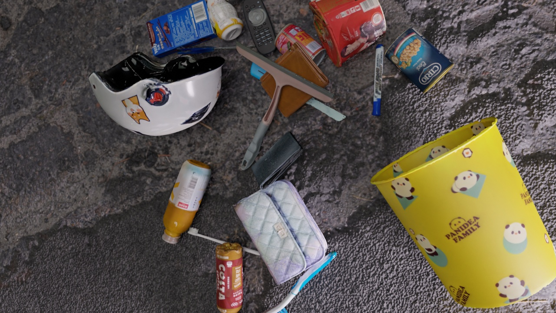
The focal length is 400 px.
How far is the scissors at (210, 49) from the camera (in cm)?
87.0
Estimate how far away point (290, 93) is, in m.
0.800
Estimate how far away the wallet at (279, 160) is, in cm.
83.5
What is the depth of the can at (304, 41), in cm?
83.4
